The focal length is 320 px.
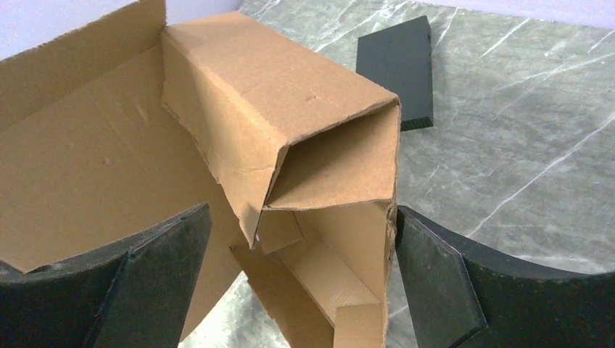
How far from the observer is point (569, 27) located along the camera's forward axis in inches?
13.41

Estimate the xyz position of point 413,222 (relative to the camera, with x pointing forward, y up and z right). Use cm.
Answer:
(11.7, -1.9, 3.8)

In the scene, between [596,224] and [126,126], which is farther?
[596,224]

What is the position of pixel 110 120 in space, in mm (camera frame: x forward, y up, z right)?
(223, 37, -145)

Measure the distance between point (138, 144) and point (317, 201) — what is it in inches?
7.11

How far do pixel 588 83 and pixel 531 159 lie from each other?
9.5cm

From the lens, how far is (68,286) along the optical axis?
6.3 centimetres

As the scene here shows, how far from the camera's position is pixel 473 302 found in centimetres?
7.4

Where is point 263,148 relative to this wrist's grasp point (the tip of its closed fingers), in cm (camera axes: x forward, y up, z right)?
(-1.3, 2.9, -1.6)

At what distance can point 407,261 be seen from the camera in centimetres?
12.4

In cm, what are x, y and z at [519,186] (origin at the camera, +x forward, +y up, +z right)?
(31.1, -1.4, 20.6)

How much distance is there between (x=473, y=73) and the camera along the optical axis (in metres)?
0.38

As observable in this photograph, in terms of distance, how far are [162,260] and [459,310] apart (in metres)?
0.09

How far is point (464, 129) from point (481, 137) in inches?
0.86

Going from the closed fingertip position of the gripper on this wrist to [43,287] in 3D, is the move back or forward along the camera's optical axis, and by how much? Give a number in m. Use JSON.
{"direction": "back", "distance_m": 0.092}

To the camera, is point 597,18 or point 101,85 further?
point 597,18

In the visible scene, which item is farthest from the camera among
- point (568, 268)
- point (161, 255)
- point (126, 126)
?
point (568, 268)

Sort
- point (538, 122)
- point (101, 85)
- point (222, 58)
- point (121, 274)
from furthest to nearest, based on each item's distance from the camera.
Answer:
point (538, 122) > point (101, 85) > point (222, 58) > point (121, 274)

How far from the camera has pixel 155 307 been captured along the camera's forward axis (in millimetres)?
98

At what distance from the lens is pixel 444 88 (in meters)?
0.39

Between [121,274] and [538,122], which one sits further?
[538,122]

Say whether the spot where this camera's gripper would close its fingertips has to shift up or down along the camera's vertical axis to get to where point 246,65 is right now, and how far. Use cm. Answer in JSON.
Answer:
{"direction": "up", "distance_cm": 7.6}

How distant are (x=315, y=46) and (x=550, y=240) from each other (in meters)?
0.45

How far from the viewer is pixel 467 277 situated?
0.08 metres

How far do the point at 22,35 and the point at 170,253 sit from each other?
2.367ft

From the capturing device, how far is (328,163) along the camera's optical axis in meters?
0.14

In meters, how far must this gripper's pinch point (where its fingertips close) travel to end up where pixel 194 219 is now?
0.05
